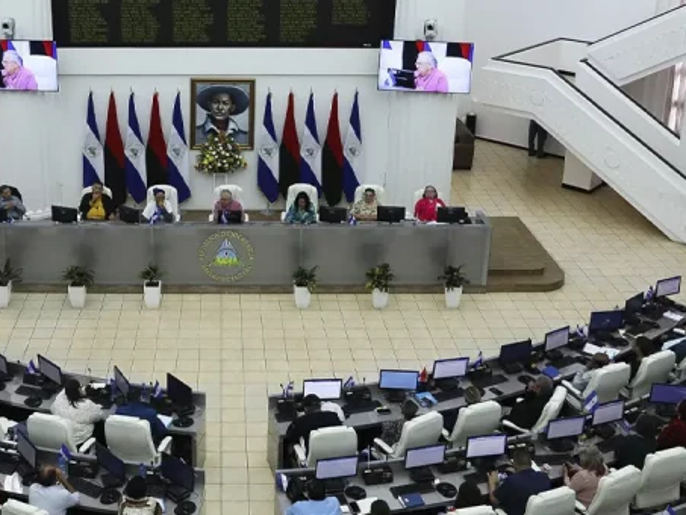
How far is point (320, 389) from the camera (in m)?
10.23
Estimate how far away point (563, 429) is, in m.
9.45
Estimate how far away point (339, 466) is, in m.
8.93
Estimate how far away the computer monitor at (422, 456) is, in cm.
911.7
